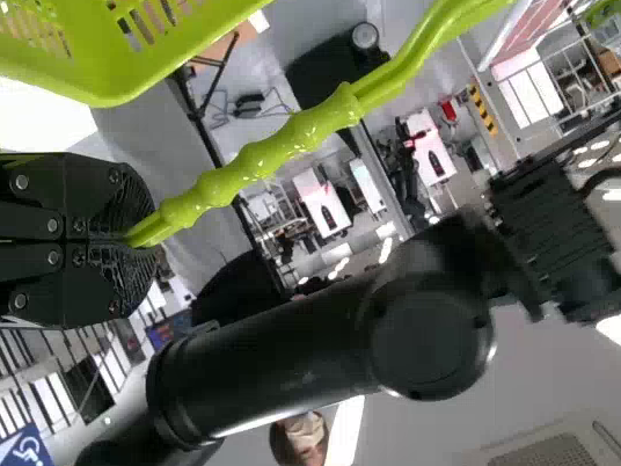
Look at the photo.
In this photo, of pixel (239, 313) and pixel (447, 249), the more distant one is pixel (239, 313).
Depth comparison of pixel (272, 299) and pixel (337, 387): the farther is pixel (272, 299).
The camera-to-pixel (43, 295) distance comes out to 0.18 m.
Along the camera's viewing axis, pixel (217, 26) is 0.32 m out.
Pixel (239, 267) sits 1.57 m from the camera.
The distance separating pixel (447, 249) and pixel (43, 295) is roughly 0.21 m.
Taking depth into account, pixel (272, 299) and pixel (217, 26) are 1.30 m apart.
